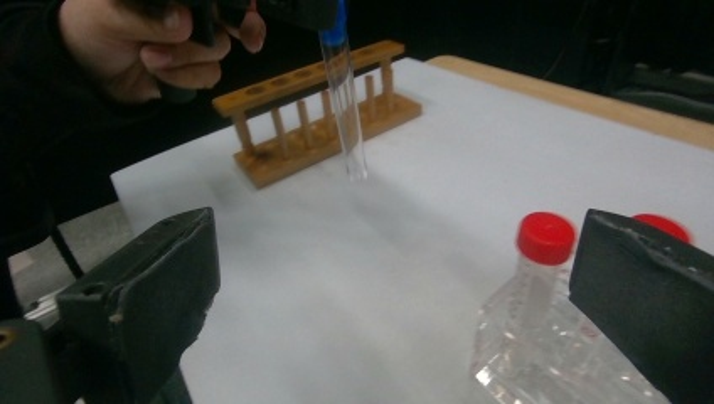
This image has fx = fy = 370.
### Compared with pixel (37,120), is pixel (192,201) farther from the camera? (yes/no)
yes

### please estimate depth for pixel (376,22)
roughly 1398 millimetres

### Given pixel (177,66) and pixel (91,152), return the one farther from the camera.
pixel (91,152)

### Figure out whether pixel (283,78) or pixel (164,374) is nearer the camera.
pixel (164,374)

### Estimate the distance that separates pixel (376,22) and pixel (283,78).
roughly 1139 millimetres

